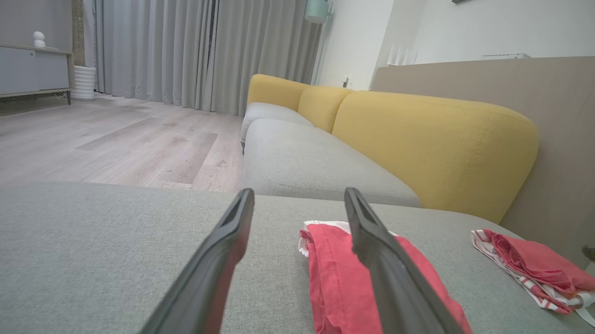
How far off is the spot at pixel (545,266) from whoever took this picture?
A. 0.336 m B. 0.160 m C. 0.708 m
A. 0.336 m
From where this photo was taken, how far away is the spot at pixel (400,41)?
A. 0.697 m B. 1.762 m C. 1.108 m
B. 1.762 m
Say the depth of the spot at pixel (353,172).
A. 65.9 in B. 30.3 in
B. 30.3 in
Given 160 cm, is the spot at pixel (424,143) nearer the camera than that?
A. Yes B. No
A. Yes
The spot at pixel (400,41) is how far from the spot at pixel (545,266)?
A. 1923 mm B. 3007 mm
A. 1923 mm
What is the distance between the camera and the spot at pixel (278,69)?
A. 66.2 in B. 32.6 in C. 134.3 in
C. 134.3 in
